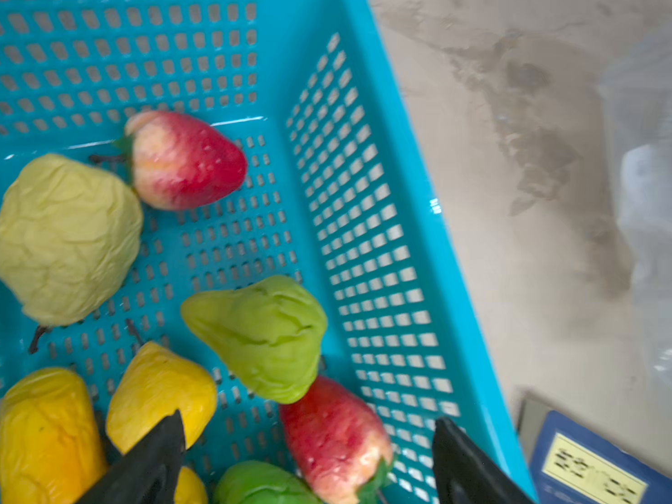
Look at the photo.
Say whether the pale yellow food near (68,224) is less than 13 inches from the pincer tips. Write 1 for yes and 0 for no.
1

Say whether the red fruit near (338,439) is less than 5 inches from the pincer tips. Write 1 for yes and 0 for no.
1

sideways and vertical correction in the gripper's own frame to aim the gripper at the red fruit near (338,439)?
right by 0.8 inches; down by 3.1 inches

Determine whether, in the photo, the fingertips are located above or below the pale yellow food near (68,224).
below

